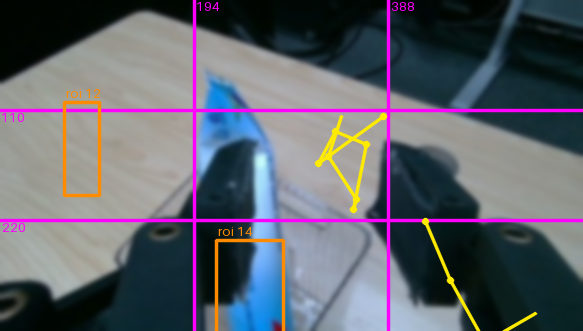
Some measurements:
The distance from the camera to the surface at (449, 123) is 0.403 m.
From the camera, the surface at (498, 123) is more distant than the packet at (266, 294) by 1.115 m.
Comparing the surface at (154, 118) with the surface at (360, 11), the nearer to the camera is the surface at (154, 118).
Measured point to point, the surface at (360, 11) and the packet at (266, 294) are 1.726 m apart.
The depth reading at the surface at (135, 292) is 0.055 m.
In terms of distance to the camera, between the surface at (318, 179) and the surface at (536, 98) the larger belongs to the surface at (536, 98).
